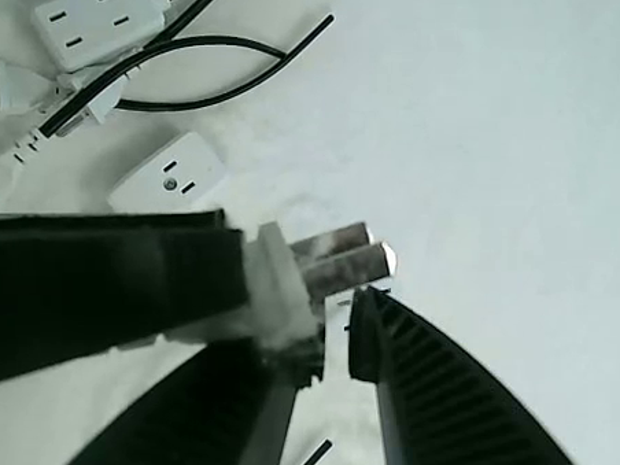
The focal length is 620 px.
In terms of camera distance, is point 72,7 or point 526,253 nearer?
point 72,7

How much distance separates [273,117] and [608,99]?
0.707 ft

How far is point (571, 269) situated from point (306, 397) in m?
0.174

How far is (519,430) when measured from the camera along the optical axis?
0.084 m

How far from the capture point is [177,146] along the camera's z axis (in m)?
0.285

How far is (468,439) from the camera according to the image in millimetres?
83

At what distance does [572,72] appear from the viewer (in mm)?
365

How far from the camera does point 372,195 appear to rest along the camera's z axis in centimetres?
32.0

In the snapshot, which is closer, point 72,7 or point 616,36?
point 72,7

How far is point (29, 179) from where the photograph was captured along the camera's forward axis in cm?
27.4

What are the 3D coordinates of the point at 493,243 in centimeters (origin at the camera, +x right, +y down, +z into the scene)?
(10.3, 0.6, 34.1)

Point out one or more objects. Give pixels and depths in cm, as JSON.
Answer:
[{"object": "loose plug", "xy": [4, 84], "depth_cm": 26.6}]

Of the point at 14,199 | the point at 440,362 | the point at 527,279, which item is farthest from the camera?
the point at 527,279

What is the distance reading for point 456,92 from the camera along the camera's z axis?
338mm

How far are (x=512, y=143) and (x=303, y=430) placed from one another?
0.195m

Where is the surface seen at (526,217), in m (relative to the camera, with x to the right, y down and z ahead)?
(0.125, -0.009, 0.349)

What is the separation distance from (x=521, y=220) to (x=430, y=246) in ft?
0.204

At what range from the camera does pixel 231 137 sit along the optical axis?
29.9 centimetres
